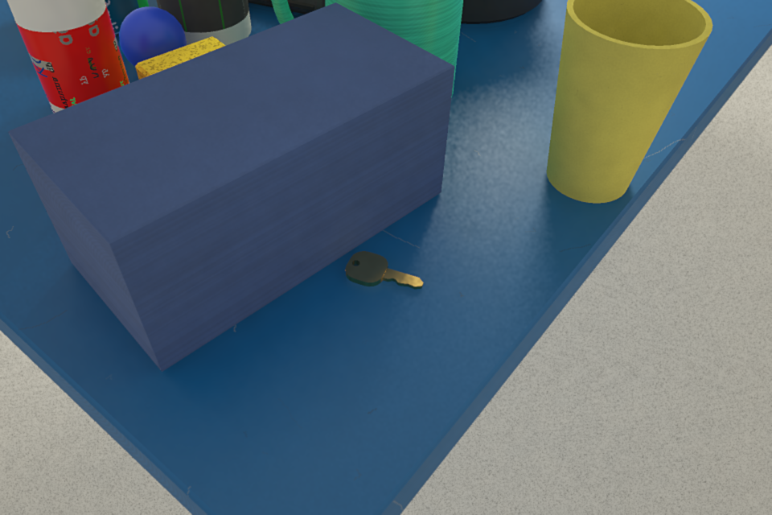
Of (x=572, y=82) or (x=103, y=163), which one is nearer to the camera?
(x=103, y=163)

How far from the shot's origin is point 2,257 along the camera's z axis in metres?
0.330

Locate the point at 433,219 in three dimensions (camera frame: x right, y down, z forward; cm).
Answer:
(2.6, -2.1, 35.6)

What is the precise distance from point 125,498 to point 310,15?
1.004 meters

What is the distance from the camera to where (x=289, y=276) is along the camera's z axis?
12.27 inches

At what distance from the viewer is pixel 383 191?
32.8 centimetres

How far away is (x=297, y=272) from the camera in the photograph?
12.38 inches

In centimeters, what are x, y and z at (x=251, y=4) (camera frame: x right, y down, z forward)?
(-10.9, -20.4, 52.5)

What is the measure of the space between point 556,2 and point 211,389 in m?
0.430

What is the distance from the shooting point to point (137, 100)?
28.6cm

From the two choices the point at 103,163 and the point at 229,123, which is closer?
the point at 103,163

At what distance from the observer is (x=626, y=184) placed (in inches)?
14.34

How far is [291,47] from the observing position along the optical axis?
0.320 meters

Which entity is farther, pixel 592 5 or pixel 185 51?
pixel 185 51

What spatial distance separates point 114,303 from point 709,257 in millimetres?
1505

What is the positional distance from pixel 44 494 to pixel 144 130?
1.055 m

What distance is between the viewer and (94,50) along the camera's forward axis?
34.1 cm
